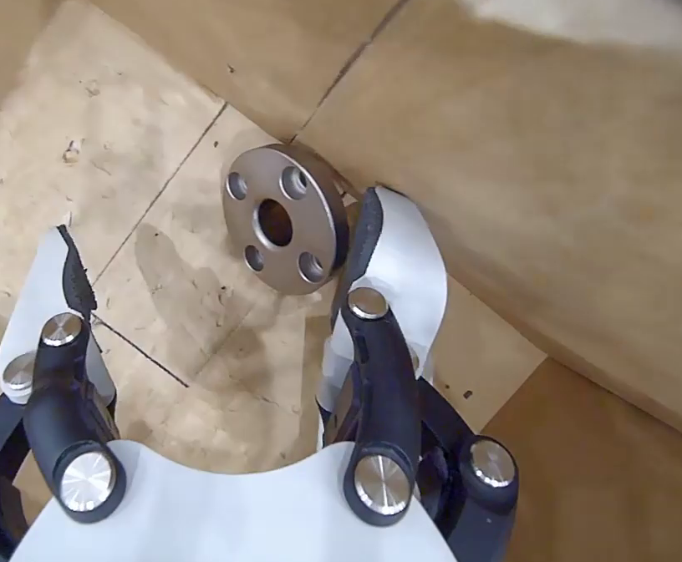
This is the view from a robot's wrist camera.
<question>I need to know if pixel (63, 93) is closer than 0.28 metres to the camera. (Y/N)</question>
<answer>Y</answer>
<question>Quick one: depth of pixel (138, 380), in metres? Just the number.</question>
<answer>0.174</answer>
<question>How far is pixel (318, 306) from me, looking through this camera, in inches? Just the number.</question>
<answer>7.2</answer>
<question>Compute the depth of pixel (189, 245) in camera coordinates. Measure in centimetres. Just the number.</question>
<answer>16.6</answer>
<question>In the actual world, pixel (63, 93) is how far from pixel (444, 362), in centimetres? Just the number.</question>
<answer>20.8</answer>
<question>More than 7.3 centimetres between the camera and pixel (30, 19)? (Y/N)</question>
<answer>Y</answer>
